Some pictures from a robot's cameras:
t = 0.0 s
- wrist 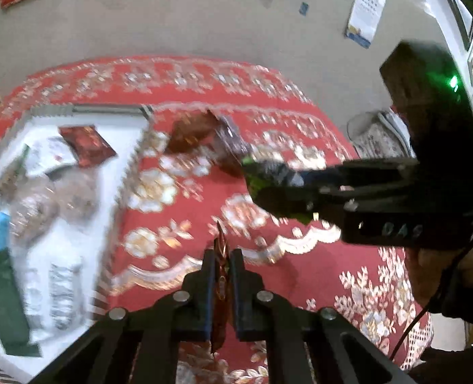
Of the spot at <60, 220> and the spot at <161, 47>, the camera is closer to the spot at <60, 220>.
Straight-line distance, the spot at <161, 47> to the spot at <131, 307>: 619 millimetres.
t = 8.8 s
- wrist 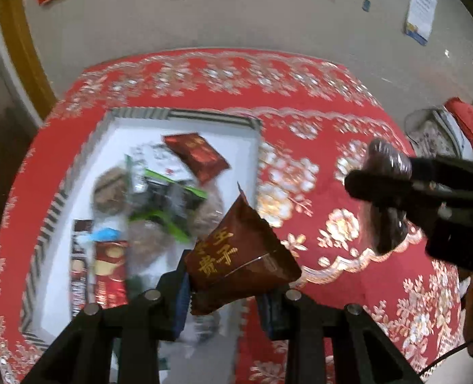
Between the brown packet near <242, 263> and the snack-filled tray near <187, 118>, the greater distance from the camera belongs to the snack-filled tray.
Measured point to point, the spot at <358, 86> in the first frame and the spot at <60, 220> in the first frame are 1125 millimetres apart.
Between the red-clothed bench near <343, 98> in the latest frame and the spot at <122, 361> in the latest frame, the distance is 534 millimetres.
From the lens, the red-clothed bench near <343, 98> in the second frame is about 402 millimetres away.
